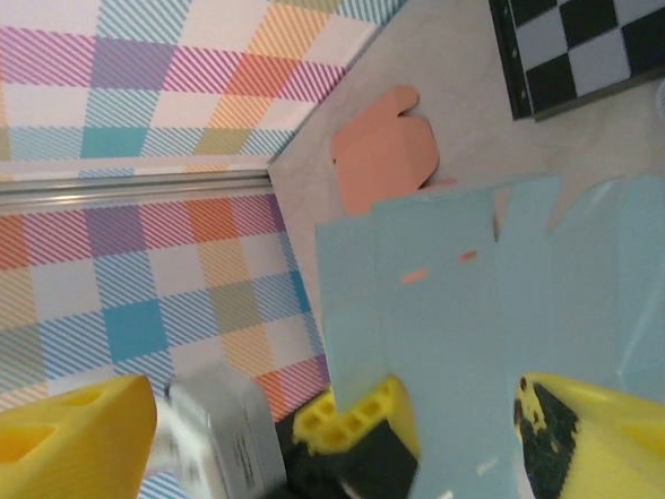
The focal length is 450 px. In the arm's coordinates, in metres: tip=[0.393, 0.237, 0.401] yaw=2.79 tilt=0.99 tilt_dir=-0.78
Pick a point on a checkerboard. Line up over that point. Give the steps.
Checkerboard: pixel (592, 26)
Going straight down, the gripper lands: right of the picture
Error right in the picture ≈ -0.104 m
Error up in the picture ≈ 0.166 m
Picture right, in the arm's axes = (cos(yaw), sin(yaw)) = (cos(2.79), sin(2.79)) = (-0.939, 0.344)
Picture up, in the arm's axes = (-sin(yaw), cos(yaw)) = (-0.344, -0.939)
Move = error right · picture right + error up · picture up = -0.104 · (-0.939, 0.344) + 0.166 · (-0.344, -0.939) = (0.041, -0.192) m
Target = tip + move = (0.393, 0.237) + (0.041, -0.192) = (0.434, 0.045) m
Distance to move = √(0.041² + (-0.192)²) = 0.196 m
Already lined up (within 0.02 m)? 0.196 ≥ 0.02, so no
